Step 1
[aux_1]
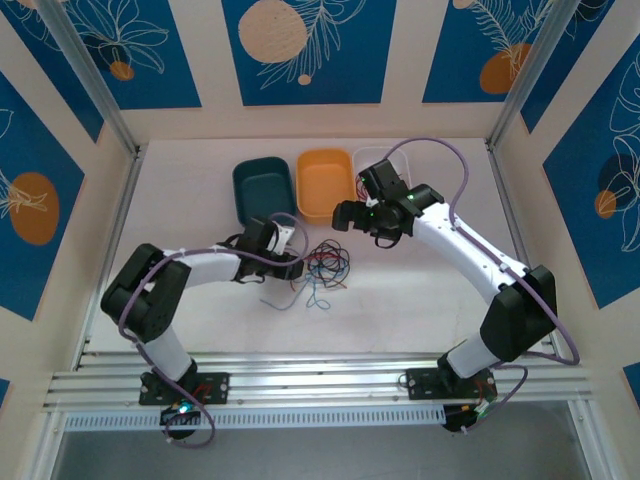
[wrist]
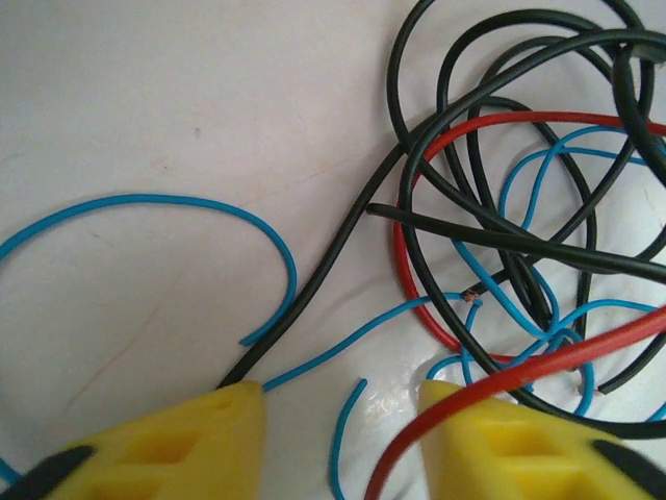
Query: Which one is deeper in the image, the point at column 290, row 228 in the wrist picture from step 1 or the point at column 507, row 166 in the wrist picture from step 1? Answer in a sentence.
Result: My answer is the point at column 507, row 166 in the wrist picture from step 1.
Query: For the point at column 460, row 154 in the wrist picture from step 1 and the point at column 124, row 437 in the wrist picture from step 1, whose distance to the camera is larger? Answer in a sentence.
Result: The point at column 460, row 154 in the wrist picture from step 1 sits farther back.
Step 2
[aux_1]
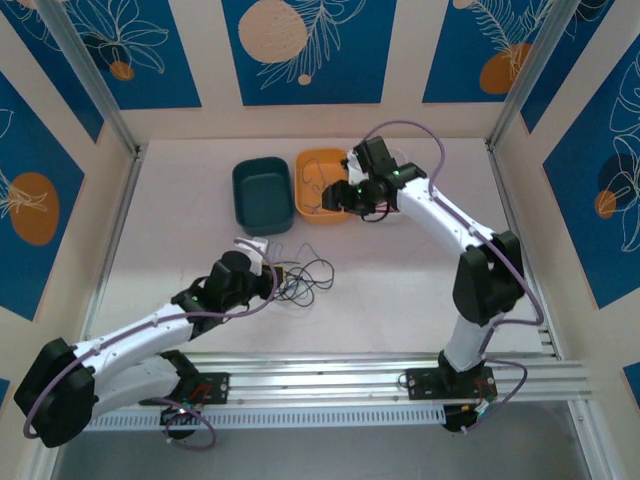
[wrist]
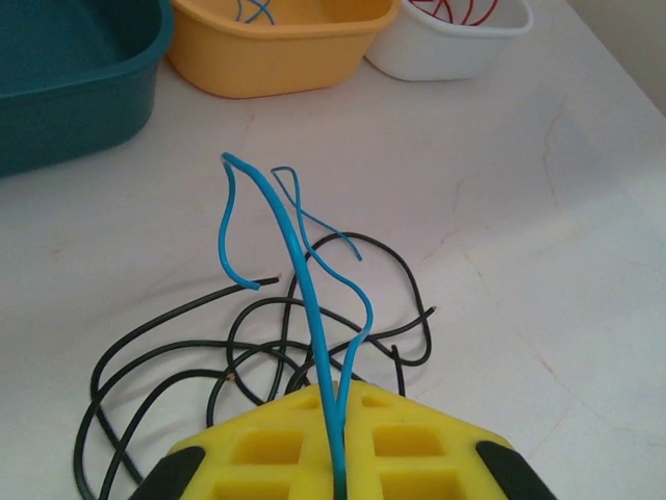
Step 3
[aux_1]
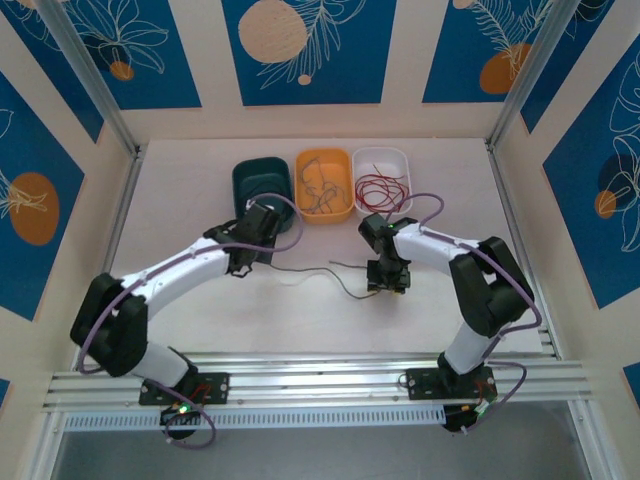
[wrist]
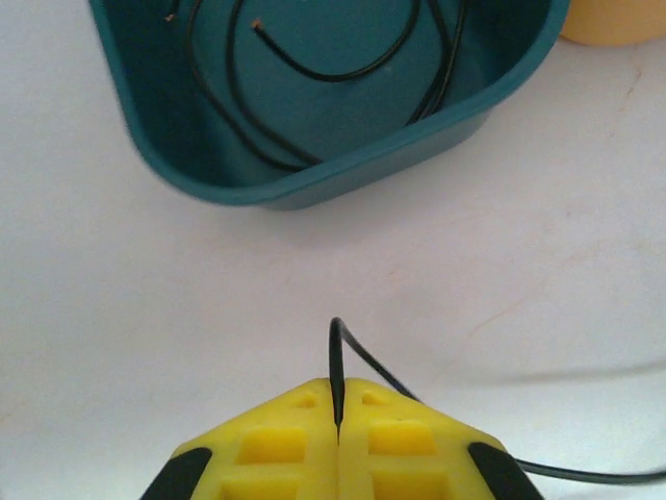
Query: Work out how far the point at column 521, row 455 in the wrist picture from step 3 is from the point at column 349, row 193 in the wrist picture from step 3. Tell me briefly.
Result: 13.8cm or so.
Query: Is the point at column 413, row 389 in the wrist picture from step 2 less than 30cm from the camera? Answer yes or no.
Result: Yes
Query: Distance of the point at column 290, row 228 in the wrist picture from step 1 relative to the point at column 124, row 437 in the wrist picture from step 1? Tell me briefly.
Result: Best guess: 5.6cm.
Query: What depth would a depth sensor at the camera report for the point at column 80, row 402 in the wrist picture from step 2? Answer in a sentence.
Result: It's roughly 16.9cm from the lens.
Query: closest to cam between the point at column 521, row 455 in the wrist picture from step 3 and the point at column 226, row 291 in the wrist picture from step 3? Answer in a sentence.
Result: The point at column 521, row 455 in the wrist picture from step 3 is nearer the lens.
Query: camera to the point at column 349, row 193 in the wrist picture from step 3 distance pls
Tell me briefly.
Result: 20.1cm or so.
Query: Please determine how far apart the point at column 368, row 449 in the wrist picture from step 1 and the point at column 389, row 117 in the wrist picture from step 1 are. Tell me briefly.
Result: roughly 9.1cm
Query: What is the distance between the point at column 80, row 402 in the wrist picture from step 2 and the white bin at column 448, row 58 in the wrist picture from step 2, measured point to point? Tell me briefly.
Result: Around 34.0cm, point to point.
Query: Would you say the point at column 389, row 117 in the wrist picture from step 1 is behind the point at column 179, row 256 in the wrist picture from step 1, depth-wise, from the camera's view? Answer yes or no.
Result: Yes
